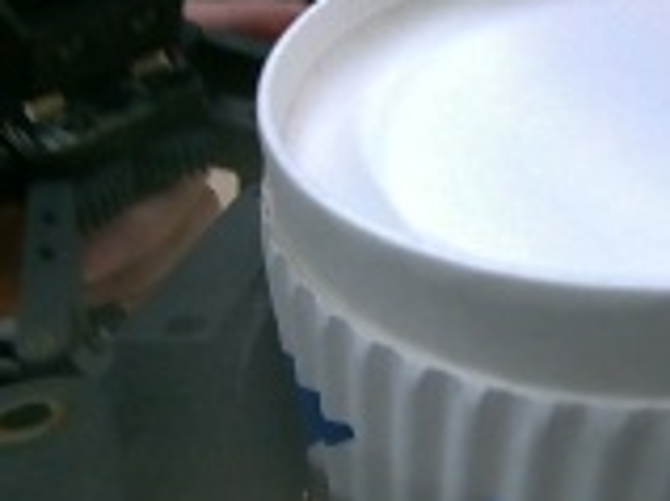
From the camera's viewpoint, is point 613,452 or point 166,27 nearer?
point 613,452

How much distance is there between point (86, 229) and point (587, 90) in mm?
175

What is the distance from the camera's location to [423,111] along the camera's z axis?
0.07 meters

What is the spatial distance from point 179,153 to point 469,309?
19.9 centimetres

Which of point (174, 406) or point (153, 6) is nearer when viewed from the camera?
point (174, 406)

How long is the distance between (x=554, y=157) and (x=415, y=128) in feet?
0.04

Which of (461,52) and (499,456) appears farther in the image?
(461,52)

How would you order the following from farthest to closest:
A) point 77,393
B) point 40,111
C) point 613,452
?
1. point 40,111
2. point 77,393
3. point 613,452

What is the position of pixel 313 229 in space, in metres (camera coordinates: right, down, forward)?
(-0.001, -0.001, 0.064)

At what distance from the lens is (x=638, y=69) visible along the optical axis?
7.3cm

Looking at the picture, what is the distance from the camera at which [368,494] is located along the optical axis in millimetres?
69

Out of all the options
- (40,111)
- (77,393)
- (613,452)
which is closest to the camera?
(613,452)

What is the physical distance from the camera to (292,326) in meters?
0.07

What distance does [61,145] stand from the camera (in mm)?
232

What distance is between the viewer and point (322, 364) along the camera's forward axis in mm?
68

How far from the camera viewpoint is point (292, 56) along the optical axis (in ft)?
0.26

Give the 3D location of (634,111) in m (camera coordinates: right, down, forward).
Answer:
(0.023, -0.011, 0.069)

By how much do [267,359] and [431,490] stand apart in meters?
0.02

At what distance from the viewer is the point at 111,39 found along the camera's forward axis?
0.777 feet

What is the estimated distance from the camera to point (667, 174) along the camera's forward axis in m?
0.06

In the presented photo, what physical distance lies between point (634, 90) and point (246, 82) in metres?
0.19

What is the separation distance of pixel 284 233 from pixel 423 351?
0.60 inches

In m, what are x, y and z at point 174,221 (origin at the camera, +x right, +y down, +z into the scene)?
(-0.041, -0.008, 0.261)
